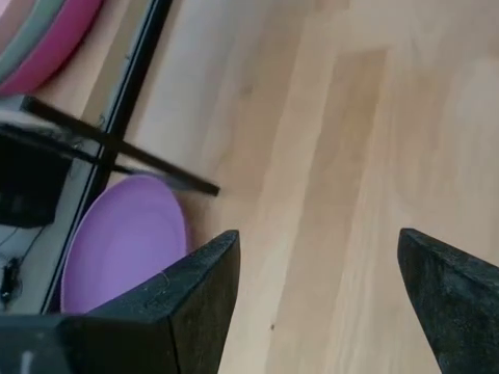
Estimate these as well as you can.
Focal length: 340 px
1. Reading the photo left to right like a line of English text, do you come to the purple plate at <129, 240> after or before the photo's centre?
Before.
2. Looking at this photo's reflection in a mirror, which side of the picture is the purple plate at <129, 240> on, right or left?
Right.
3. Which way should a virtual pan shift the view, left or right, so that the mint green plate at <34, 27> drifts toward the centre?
Left.
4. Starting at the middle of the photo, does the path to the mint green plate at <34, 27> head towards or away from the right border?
Away from.
